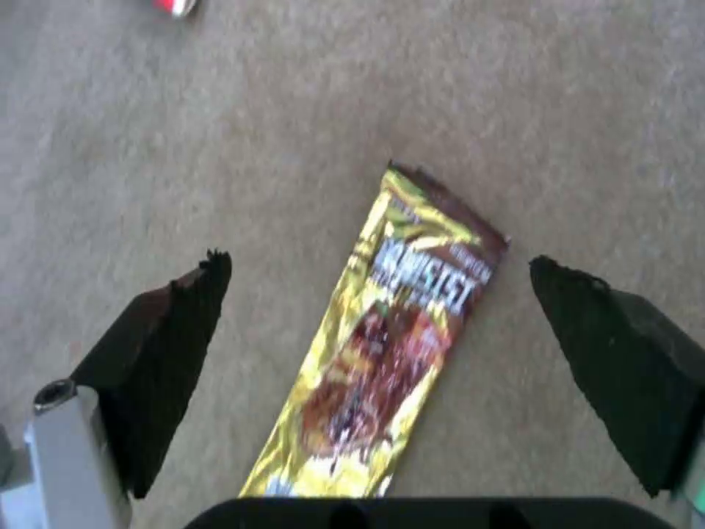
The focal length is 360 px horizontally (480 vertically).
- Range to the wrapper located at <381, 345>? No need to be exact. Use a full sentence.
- By my estimate, the wrapper located at <381, 345> is 217 millimeters from the camera.
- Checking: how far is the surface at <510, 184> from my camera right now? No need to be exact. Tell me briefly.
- The surface at <510, 184> is at a depth of 211 millimeters.
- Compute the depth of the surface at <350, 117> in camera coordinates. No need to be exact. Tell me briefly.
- The depth of the surface at <350, 117> is 241 millimeters.
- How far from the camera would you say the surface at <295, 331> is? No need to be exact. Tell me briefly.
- The surface at <295, 331> sits 239 millimeters from the camera.
